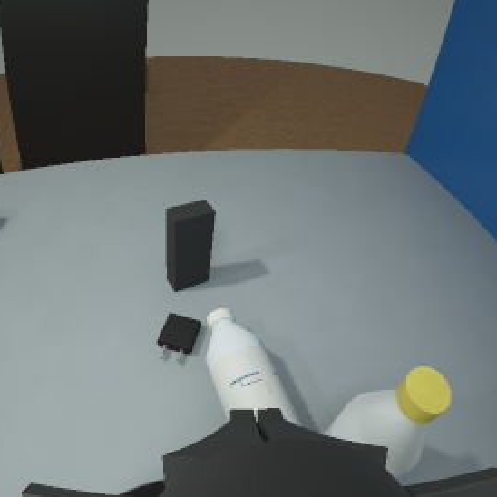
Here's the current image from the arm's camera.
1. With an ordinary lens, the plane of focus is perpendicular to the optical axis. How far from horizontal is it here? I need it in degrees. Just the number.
50
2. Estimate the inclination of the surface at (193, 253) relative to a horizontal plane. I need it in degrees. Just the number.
90
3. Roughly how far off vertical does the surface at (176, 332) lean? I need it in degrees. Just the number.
89
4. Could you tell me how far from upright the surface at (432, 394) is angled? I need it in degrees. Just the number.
90
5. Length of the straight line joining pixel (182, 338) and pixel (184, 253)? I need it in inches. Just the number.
4
